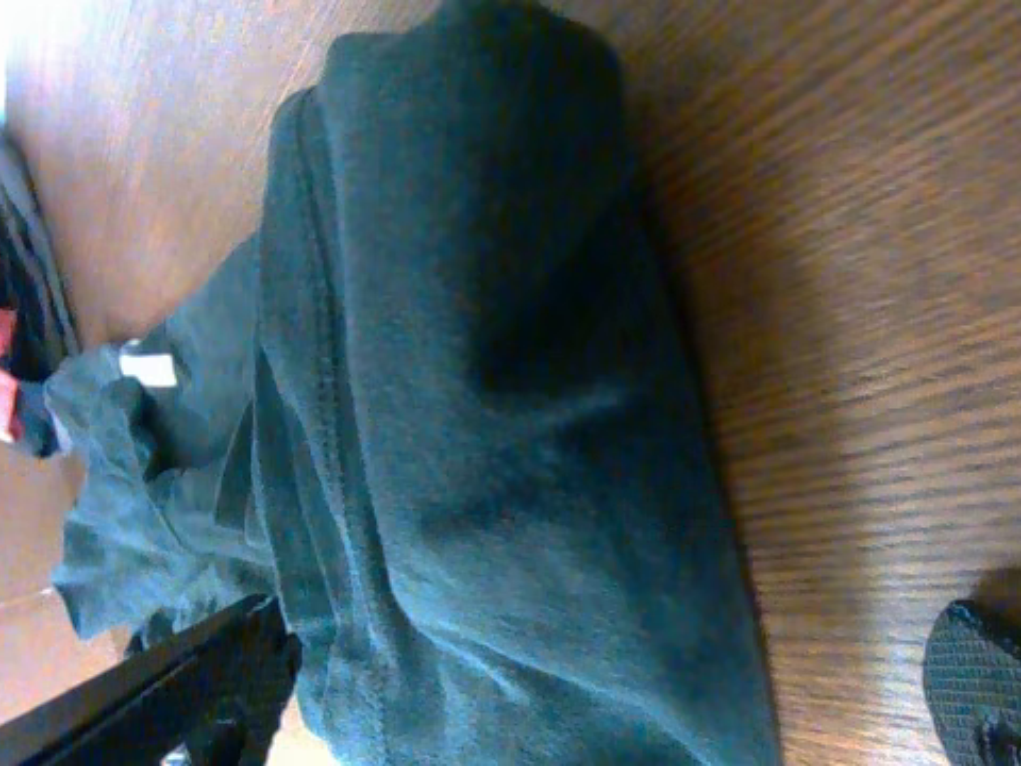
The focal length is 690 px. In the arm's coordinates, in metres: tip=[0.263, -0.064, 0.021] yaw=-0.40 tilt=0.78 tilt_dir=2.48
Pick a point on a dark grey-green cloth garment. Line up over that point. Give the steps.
Dark grey-green cloth garment: pixel (426, 443)
Going straight down, the gripper lands at: (706, 574)
Offset right in the picture ≈ -0.032 m
Offset up in the picture ≈ 0.021 m
Picture right, in the arm's axes = (cos(yaw), sin(yaw)) = (cos(-0.40), sin(-0.40)) = (0.921, -0.389)
Picture up, in the arm's axes = (-sin(yaw), cos(yaw)) = (0.389, 0.921)
Move = offset right × picture right + offset up × picture up = -0.032 × (0.921, -0.389) + 0.021 × (0.389, 0.921) = (-0.021, 0.032) m
New position = tip + move = (0.263, -0.064) + (-0.021, 0.032) = (0.242, -0.032) m
Distance to move = √((-0.021)² + 0.032²) = 0.038 m
Lined up before the move (within 0.02 m)? 0.038 ≥ 0.02, so no
